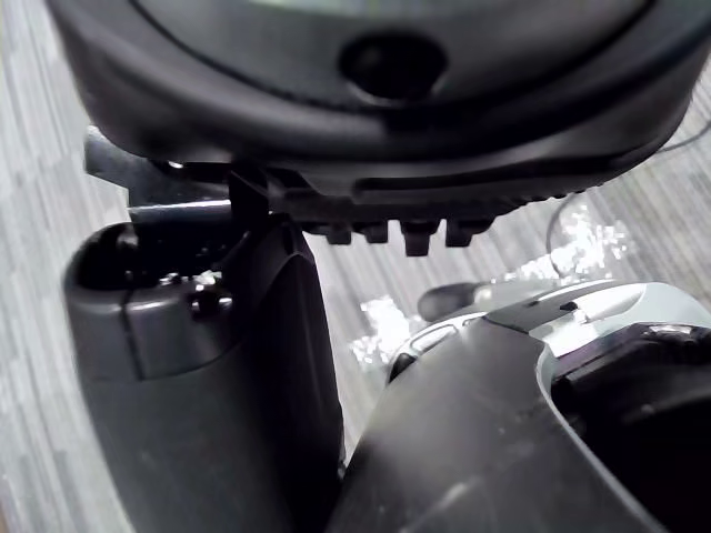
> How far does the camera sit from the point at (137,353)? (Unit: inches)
1.8in
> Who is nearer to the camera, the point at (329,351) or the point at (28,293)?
The point at (329,351)
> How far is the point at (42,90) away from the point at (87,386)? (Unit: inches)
45.8in
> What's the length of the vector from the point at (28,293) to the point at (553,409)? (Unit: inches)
42.8in
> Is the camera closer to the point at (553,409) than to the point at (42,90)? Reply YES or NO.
YES
